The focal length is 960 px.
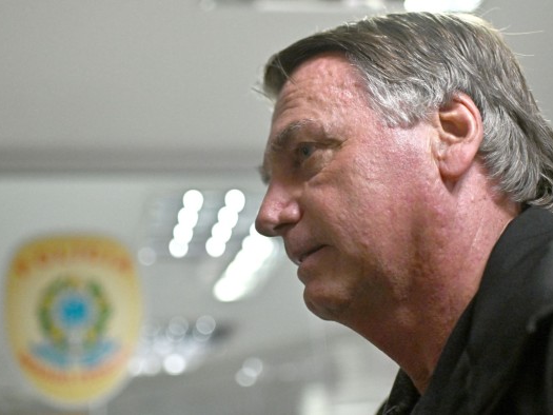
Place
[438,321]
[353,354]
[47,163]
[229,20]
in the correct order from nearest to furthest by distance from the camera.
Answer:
[438,321] → [229,20] → [47,163] → [353,354]

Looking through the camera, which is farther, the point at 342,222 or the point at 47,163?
the point at 47,163

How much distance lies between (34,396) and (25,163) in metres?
0.94

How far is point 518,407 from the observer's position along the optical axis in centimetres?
84

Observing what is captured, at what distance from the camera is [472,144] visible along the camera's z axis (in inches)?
41.1

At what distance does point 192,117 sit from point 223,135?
15 centimetres

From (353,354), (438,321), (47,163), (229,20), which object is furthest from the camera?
(353,354)

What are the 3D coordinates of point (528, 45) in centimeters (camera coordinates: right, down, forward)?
(67, -43, 257)

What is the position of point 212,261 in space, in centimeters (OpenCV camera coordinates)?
(-26, 22, 384)

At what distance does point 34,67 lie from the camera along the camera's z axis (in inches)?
102

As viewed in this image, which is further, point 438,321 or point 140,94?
point 140,94

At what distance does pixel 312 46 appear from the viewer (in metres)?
1.14

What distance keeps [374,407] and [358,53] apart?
277cm

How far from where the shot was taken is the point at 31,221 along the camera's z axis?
3.48m

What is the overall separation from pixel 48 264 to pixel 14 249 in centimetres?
14

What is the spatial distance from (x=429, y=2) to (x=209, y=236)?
5.24 ft

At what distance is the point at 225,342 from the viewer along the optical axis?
12.8 feet

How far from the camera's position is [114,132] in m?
2.92

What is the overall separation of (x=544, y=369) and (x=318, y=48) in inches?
19.3

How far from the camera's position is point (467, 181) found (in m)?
1.05

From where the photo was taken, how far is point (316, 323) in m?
3.83

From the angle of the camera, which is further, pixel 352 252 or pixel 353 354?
pixel 353 354

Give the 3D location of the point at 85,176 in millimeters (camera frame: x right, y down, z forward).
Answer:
(-634, -103, 3164)
